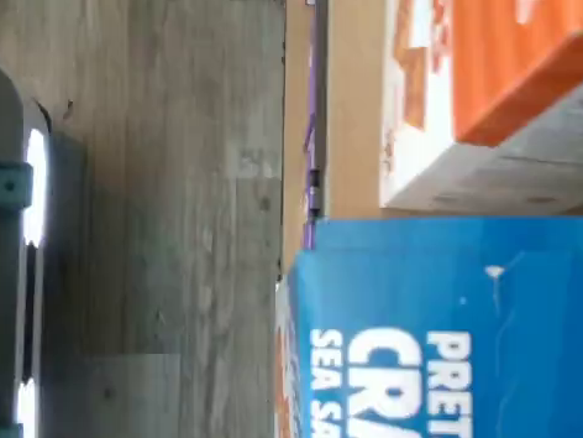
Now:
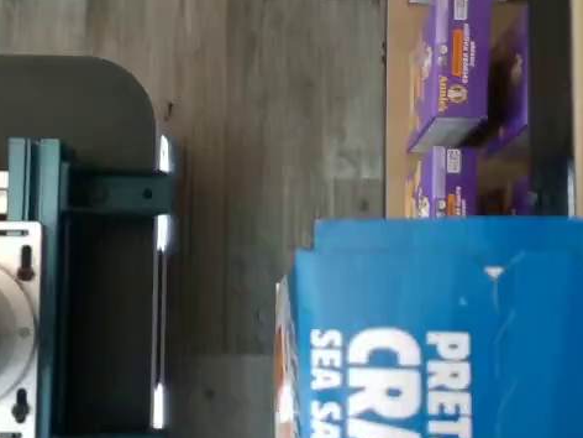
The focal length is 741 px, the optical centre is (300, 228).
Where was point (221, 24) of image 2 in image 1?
[123, 23]
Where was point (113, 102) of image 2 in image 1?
out of view
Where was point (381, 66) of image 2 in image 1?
[281, 66]
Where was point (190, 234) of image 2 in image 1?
[90, 234]
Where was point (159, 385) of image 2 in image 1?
[31, 381]
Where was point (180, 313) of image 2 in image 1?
[78, 312]
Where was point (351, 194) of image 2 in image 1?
[252, 193]
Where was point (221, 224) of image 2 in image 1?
[121, 223]
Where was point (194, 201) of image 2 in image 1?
[94, 199]
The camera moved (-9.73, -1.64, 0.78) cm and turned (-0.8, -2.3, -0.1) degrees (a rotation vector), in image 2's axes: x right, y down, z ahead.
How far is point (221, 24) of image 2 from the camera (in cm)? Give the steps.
Match in image 1: (123, 23)
Lens distortion: small
Without the rotation = (123, 23) rotated by (0.8, 2.3, 0.1) degrees = (154, 13)
Disparity in x = 154 - 221 = -67 px
Pixels from centre = 154 - 300 = -146 px
Depth = (focal length * move right - pixels from centre * move ahead) / disparity = (741 * (-9.73) - (-146) * 0.78) / (-67) = (-7209.93 - (-113.88)) / (-67) = -7096.05 / (-67) = 105.9 cm
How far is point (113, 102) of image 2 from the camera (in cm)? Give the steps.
Match in image 1: out of view, so can't triangulate
Depth by eye: about 71.4 cm
